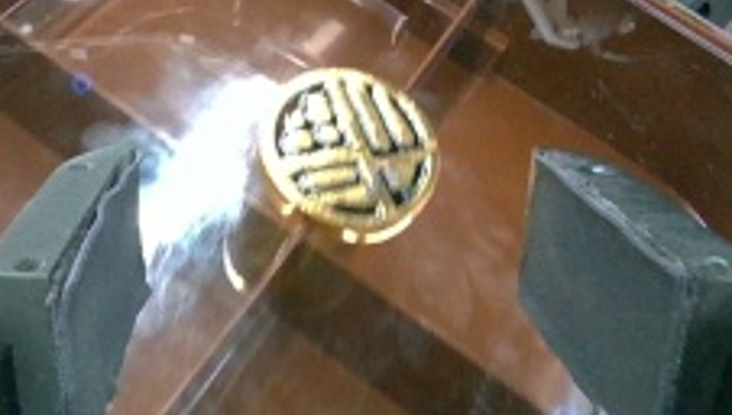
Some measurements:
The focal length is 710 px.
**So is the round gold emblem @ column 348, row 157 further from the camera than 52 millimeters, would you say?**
yes

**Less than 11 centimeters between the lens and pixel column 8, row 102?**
no

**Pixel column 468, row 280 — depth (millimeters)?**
~224 millimeters

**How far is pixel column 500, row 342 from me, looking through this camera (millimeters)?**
~218 millimeters

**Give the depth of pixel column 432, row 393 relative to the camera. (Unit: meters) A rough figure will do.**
~0.20 meters

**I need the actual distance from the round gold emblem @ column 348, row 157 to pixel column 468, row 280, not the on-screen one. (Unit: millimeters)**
~112 millimeters

